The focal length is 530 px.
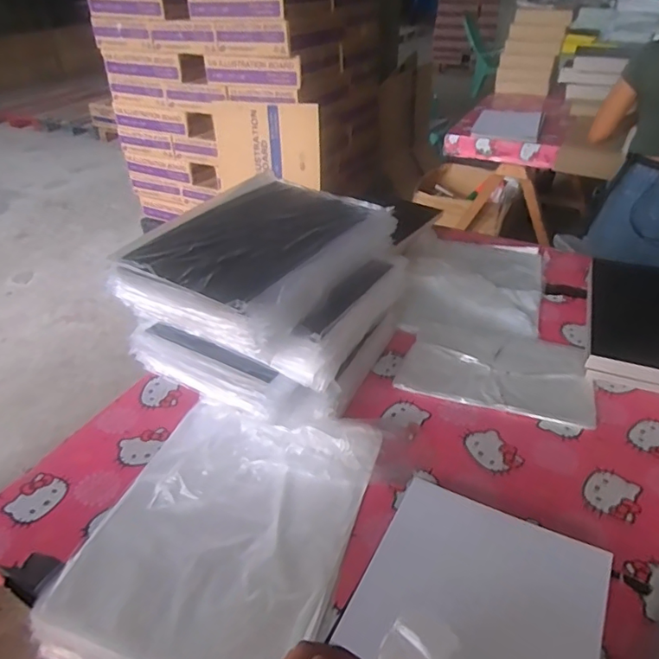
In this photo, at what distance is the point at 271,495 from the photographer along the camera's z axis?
2.562ft

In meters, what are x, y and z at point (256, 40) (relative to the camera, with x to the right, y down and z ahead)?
(-0.357, -1.413, 2.579)

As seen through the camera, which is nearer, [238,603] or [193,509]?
[238,603]

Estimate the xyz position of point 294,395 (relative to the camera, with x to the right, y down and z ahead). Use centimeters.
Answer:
(-5.5, 10.3, 82.3)

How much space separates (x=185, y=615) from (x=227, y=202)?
0.693 meters

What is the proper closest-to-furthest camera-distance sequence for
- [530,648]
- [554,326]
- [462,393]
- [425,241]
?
[530,648] → [462,393] → [554,326] → [425,241]

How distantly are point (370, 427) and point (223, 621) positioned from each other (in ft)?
1.182

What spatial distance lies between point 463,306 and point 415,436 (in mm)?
393

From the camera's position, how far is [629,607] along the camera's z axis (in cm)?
64.3

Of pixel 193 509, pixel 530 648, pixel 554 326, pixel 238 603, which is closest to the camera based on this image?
pixel 530 648

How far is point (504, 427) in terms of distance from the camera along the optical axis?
884 mm

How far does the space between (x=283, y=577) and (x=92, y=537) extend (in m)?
0.277

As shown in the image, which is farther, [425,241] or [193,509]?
[425,241]

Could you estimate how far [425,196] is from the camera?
2.637 m

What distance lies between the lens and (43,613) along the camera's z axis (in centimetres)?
64.3

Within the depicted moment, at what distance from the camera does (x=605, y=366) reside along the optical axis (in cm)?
99.3

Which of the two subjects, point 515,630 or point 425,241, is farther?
point 425,241

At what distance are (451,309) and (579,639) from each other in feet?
2.272

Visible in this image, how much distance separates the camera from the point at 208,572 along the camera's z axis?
0.688 meters

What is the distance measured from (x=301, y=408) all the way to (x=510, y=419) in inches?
14.07

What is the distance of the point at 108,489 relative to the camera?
31.80 inches

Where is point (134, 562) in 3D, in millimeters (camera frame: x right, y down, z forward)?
(-258, 308, 699)

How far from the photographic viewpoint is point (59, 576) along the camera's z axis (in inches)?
26.92
